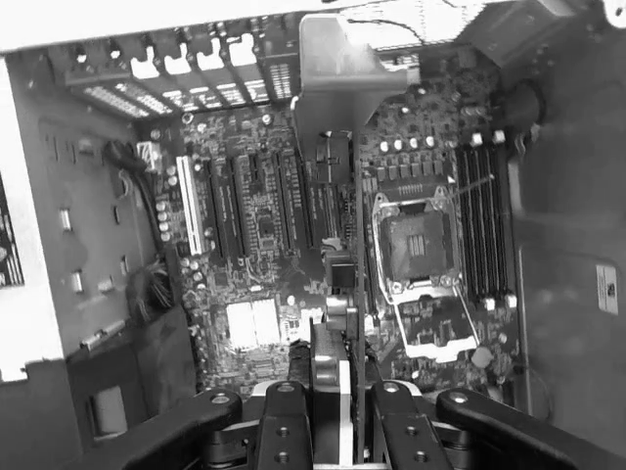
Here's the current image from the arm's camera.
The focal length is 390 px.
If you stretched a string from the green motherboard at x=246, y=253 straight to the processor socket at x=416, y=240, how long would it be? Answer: 15.6 centimeters
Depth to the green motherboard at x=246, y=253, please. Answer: 34.9 centimeters
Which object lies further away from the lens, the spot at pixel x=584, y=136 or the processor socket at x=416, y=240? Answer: The processor socket at x=416, y=240
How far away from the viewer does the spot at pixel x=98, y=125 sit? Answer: 28.0 centimeters
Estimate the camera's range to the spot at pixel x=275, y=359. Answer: 36.2 centimeters
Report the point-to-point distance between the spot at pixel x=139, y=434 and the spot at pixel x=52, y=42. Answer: 20.0 centimeters
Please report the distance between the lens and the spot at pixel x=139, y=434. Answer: 8.3 centimeters
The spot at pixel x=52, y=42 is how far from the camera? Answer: 19.1 centimeters
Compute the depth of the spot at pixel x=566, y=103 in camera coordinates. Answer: 26.1 centimeters
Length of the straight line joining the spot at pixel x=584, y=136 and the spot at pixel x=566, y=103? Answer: 3.1 centimeters
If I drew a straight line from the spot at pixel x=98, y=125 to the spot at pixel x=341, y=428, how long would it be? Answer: 27.4 centimeters
